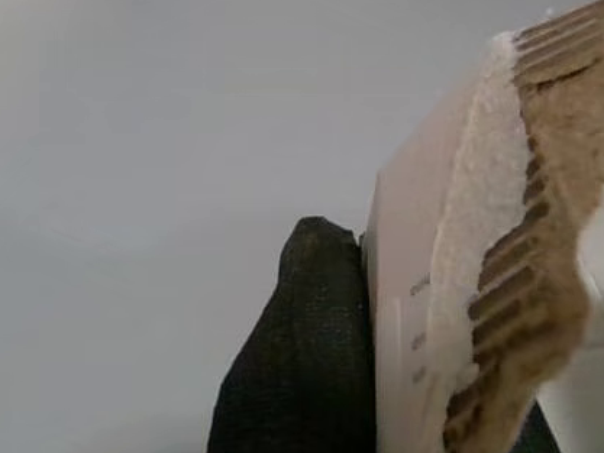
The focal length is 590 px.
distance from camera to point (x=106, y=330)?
12.4 centimetres.
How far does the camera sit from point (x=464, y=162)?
6.4 centimetres.
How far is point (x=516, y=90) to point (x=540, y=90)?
0.3 centimetres.
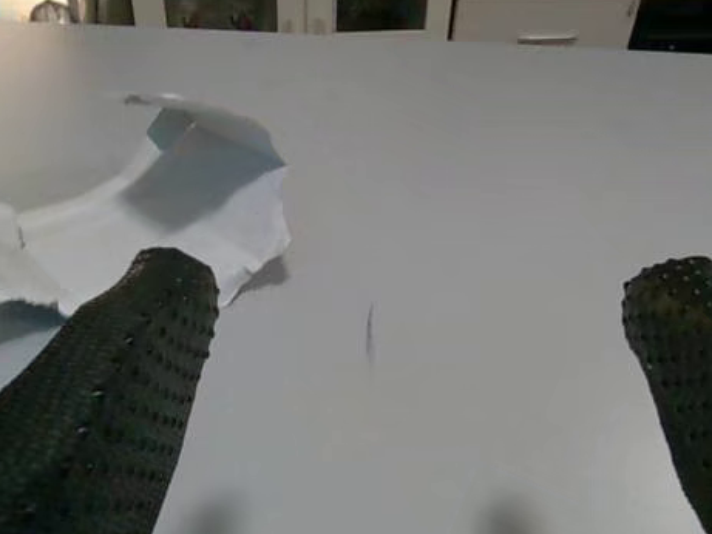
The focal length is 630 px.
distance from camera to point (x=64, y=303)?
23.0 centimetres.
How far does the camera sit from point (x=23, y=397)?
6.7 centimetres.
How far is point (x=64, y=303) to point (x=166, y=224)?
6.2 centimetres.
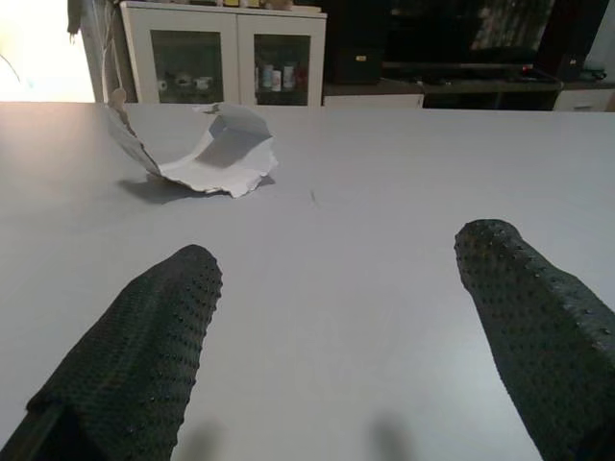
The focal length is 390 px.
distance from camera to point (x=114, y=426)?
5.5 centimetres.
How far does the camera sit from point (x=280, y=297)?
22.7 centimetres.
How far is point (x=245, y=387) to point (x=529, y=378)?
12.8 centimetres.
